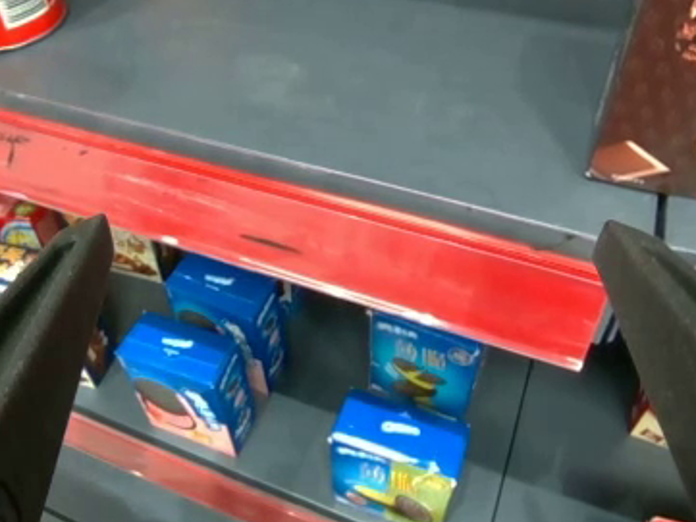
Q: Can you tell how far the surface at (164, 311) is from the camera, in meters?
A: I'd estimate 0.690 m.
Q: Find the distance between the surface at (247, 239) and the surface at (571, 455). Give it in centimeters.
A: Roughly 44.8 cm in a straight line.
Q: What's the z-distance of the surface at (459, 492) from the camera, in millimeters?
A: Estimated at 574 mm.
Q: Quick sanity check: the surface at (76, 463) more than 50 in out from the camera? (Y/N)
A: N
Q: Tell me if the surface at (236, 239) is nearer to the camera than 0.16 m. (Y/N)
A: N
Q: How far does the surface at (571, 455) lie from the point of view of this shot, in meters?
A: Maybe 0.589 m.
